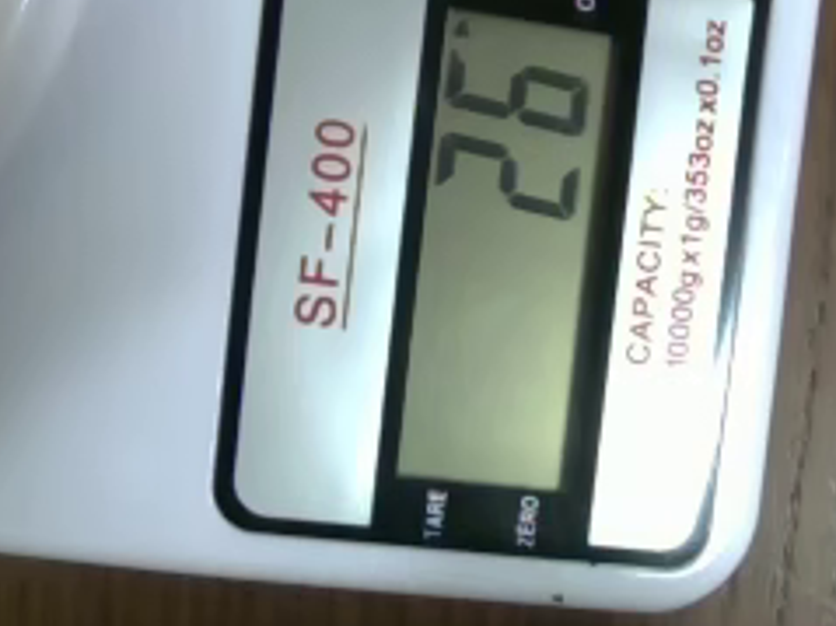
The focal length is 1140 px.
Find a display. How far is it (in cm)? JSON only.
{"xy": [519, 117], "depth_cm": 12.7}
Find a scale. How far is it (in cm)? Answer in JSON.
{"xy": [327, 330], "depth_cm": 12.5}
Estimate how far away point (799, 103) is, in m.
0.132
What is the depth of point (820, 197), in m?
0.148
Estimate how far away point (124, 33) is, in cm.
11.9
